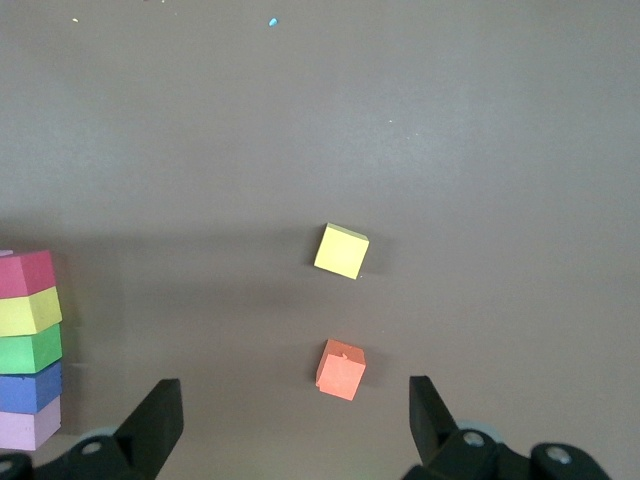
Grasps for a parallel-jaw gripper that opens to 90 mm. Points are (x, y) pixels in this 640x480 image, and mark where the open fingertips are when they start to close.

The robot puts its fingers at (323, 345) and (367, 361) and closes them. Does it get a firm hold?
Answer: Yes

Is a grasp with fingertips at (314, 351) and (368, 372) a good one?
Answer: Yes

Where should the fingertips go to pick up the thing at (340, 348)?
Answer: [[313, 362], [367, 370]]

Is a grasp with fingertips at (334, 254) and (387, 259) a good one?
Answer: No

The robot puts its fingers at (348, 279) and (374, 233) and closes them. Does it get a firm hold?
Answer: Yes

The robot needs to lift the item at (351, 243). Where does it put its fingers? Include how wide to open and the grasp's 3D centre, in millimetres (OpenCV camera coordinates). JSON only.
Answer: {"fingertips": [[314, 239], [367, 257]], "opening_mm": 83, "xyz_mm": [28, 11, 573]}

